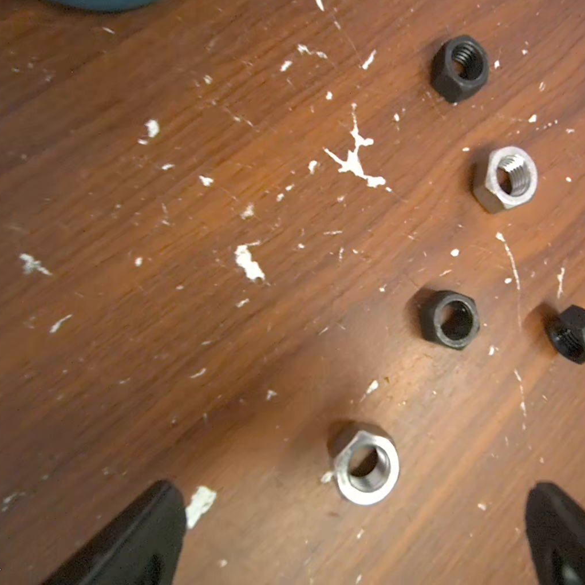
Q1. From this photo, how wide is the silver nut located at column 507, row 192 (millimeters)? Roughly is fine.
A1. 28 millimeters

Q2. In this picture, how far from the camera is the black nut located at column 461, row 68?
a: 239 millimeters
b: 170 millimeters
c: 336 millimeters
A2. b

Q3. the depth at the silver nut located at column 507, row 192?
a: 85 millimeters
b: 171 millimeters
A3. b

